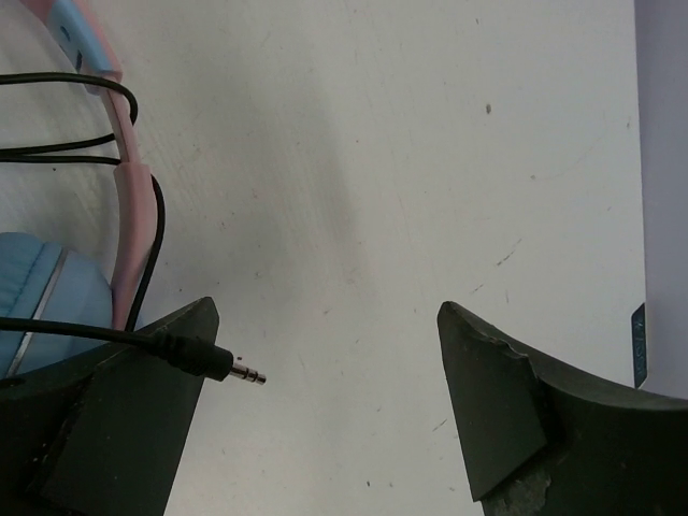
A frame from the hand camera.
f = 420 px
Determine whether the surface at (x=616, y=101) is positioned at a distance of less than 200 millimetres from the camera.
No.
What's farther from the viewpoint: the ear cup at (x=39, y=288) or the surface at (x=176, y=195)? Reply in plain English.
Between the ear cup at (x=39, y=288) and the surface at (x=176, y=195), the object deeper in the scene is the surface at (x=176, y=195).
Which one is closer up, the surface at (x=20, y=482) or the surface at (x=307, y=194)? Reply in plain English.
Checking the surface at (x=20, y=482) against the surface at (x=307, y=194), the one with less depth is the surface at (x=20, y=482).
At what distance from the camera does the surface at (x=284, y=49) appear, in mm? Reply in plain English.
Seen from the camera, the surface at (x=284, y=49) lies at a depth of 203 millimetres.
